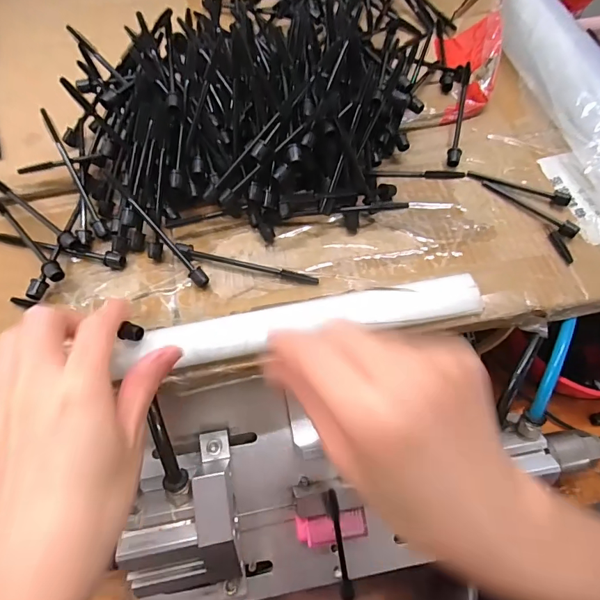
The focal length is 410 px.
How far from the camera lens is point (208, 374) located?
9.78 inches

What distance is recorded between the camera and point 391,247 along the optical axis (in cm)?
28.9

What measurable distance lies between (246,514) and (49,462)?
0.175 meters

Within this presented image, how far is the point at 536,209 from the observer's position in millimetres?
307

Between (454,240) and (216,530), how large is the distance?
242 mm

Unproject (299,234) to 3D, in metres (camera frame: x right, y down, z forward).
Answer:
(0.000, -0.047, 0.297)

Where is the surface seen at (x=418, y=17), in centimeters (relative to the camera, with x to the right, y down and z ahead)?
(11.3, -26.9, 39.1)

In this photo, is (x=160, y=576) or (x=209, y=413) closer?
(x=160, y=576)

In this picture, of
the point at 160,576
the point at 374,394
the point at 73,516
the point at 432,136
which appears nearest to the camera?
the point at 374,394

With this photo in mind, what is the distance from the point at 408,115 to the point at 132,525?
35.5 cm

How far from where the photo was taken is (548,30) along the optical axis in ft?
1.151

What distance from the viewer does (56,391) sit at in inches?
6.92

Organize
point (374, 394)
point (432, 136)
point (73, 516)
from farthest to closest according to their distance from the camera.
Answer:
point (432, 136), point (73, 516), point (374, 394)

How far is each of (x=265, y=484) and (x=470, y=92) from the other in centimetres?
35.2

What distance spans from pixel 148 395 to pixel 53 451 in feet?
0.166

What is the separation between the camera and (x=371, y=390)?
0.141 metres

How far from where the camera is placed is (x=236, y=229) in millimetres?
299

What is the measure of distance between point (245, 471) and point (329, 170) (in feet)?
0.749

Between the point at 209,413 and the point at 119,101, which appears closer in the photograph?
the point at 119,101

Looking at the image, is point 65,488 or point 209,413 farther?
point 209,413

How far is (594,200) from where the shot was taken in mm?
309

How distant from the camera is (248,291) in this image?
274 mm

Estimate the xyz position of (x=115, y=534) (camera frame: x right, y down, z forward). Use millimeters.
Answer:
(-78, 99, 174)
